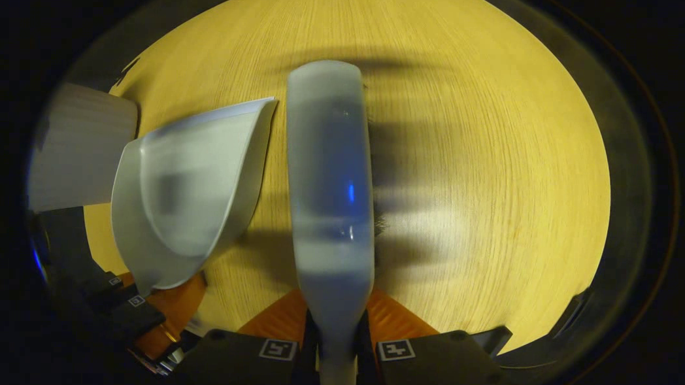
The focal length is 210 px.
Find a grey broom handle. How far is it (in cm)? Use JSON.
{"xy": [330, 181], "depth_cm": 7.8}
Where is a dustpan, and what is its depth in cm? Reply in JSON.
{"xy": [189, 193], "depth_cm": 14.5}
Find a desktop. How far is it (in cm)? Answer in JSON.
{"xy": [490, 129], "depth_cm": 10.7}
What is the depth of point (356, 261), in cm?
8.3
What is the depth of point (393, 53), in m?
0.114
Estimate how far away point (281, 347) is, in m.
0.060
